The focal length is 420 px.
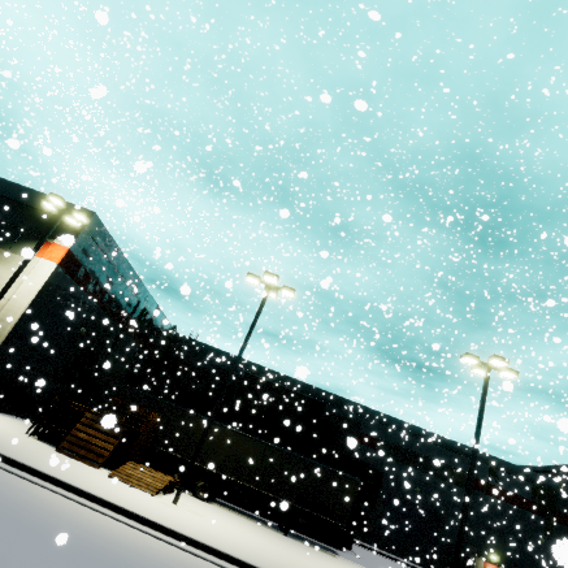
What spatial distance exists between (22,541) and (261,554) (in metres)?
8.19

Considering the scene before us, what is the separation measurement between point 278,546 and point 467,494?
770cm

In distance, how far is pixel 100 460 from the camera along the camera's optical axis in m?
17.2

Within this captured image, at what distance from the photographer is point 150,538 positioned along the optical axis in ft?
36.9

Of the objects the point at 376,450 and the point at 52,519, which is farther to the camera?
the point at 376,450

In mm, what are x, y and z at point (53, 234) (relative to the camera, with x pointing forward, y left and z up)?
(22917, 12415, 2698)

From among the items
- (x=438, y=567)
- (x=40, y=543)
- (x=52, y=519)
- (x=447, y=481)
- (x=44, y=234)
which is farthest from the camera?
(x=447, y=481)

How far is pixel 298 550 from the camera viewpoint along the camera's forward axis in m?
17.6

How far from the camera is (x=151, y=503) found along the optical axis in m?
14.5

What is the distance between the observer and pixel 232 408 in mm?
30255

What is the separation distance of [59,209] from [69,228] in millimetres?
1374

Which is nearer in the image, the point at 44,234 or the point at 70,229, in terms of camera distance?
the point at 44,234

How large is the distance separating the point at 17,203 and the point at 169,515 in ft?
62.7

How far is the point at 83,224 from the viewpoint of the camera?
22933 millimetres

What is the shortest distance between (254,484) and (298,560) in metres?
9.50

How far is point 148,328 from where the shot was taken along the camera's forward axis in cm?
3683

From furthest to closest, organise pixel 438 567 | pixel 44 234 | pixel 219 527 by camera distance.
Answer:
pixel 438 567 → pixel 44 234 → pixel 219 527

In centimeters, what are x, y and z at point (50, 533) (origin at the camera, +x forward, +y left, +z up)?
(864, 464, -496)

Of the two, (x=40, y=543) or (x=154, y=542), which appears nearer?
(x=40, y=543)

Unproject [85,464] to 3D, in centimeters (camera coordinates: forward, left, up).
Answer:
(1688, 777, -707)

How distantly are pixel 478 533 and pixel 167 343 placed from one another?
33.5 metres

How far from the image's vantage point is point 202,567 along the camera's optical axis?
417 inches

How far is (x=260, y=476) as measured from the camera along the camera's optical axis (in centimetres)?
2439
